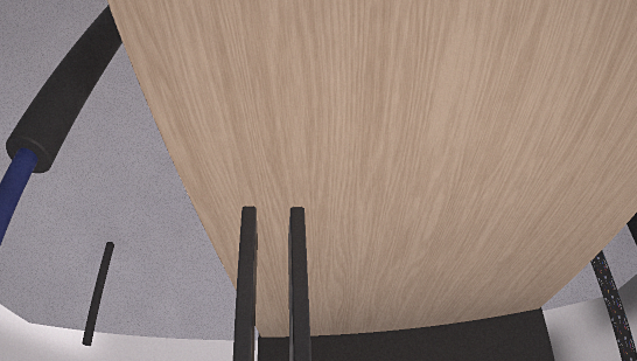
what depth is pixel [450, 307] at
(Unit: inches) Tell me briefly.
Seen from the camera, pixel [450, 307] lies at a depth of 42.9 in.

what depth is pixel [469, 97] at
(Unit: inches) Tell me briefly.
Seen from the camera, pixel [469, 97] lies at a depth of 18.7 in.

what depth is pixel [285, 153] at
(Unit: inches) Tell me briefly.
Seen from the camera, pixel [285, 153] lies at a depth of 21.3 in.

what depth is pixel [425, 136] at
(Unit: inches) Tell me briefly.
Seen from the camera, pixel [425, 136] lies at a depth of 20.7 in.

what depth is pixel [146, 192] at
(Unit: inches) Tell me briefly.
Seen from the camera, pixel [146, 192] lies at a depth of 80.6 in.

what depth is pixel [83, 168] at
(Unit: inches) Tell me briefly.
Seen from the camera, pixel [83, 168] lies at a depth of 73.1 in.

